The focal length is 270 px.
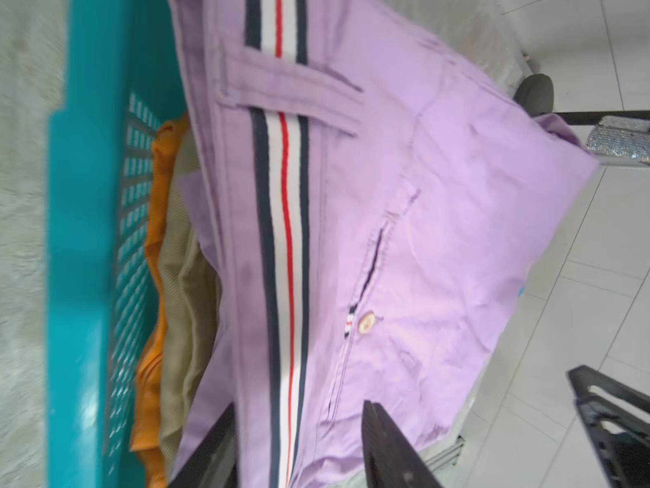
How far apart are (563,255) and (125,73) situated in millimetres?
850

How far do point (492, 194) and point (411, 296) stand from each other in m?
0.082

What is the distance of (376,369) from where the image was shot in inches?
6.89

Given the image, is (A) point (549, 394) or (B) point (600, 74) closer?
(B) point (600, 74)

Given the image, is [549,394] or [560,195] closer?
[560,195]

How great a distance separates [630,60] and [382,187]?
1.553 feet

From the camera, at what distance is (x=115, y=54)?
8.0 centimetres

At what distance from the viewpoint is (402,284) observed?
163 mm

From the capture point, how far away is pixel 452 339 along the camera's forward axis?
23.2cm

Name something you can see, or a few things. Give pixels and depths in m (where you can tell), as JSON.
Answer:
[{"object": "khaki pants", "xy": [184, 296]}, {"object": "ribbed orange pants", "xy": [155, 212], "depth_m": 0.135}]

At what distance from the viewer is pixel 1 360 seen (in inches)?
6.08

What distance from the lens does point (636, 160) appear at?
13.33 inches

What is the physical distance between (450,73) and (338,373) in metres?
0.147

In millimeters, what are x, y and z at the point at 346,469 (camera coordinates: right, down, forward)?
(14, 146, 188)

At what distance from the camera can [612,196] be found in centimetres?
61.8

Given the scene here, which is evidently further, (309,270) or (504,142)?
(504,142)

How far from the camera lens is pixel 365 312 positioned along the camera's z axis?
150 mm

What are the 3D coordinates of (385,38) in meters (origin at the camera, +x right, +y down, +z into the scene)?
(0.021, -0.066, 0.096)
